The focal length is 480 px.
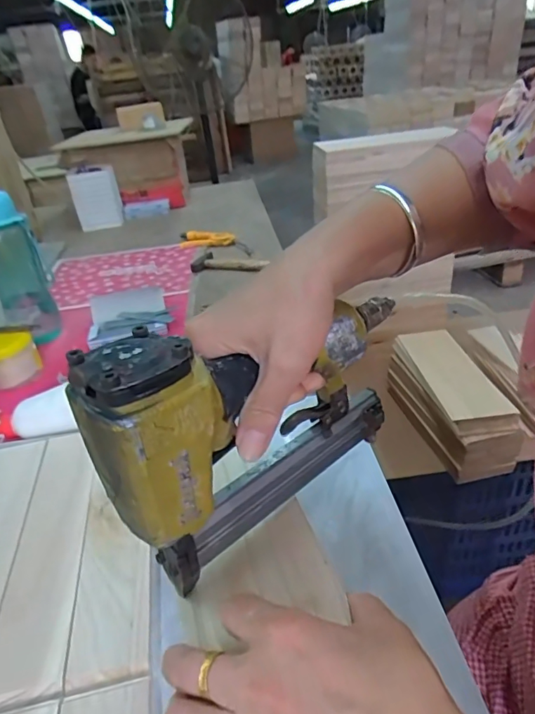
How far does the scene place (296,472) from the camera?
34.4cm

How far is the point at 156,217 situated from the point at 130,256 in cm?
34.3

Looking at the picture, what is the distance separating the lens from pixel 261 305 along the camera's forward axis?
272mm

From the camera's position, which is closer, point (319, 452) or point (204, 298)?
point (319, 452)

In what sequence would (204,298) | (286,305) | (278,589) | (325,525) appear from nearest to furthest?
(286,305) < (278,589) < (325,525) < (204,298)

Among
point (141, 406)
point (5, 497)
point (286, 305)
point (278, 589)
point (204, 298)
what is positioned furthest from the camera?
point (204, 298)

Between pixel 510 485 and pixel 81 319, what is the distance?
0.866 meters

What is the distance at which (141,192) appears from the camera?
1397 millimetres

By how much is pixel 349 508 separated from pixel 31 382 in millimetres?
518

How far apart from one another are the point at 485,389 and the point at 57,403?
63.1cm

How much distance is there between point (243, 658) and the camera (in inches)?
9.33

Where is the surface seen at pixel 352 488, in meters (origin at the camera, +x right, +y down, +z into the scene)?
(0.078, 0.122, 0.442)

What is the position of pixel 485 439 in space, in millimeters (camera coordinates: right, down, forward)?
(341, 128, 746)

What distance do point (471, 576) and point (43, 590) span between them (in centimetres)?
96.0

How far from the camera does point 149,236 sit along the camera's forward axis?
1.399 meters

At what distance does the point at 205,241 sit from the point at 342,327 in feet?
2.777

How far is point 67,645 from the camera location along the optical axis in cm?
34.6

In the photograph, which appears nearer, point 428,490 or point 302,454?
point 302,454

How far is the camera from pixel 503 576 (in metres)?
0.431

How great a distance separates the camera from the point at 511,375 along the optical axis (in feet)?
3.102

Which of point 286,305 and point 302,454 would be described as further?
point 302,454

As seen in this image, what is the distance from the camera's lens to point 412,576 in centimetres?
37.1

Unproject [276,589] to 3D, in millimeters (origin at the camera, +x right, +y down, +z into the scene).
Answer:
(6, 149, 306)
